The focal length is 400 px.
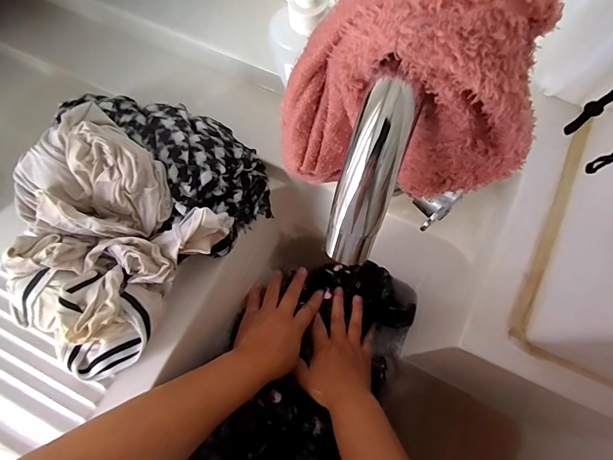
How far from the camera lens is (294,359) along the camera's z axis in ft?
1.64

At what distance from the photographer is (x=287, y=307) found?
1.729 feet

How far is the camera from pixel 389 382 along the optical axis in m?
0.52

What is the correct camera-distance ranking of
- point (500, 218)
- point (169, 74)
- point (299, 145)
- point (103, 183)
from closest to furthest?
point (299, 145) < point (103, 183) < point (500, 218) < point (169, 74)

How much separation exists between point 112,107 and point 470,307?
1.344 feet

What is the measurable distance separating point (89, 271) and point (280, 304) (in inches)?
9.08

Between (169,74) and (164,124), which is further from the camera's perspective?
(169,74)

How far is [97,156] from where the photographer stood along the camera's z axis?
13.56 inches

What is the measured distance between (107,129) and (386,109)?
1.006ft

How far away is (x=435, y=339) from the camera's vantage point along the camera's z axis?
1.436 ft

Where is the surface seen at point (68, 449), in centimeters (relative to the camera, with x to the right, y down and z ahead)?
(-18.3, 16.9, 31.4)

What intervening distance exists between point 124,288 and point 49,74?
329mm

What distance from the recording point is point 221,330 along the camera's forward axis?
514mm

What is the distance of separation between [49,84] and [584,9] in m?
0.60

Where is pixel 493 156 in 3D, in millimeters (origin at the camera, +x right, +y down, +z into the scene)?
(81, -32, 170)

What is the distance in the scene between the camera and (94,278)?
0.39m

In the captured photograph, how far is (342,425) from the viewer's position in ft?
1.48

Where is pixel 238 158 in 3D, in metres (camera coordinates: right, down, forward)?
(-0.072, -0.076, 0.429)

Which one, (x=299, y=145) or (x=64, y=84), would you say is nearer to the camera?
(x=299, y=145)

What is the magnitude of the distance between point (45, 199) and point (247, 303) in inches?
10.49

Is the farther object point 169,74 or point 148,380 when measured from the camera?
point 169,74

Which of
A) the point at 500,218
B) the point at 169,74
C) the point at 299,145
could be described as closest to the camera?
the point at 299,145

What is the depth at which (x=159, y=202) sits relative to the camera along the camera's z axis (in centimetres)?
38.3
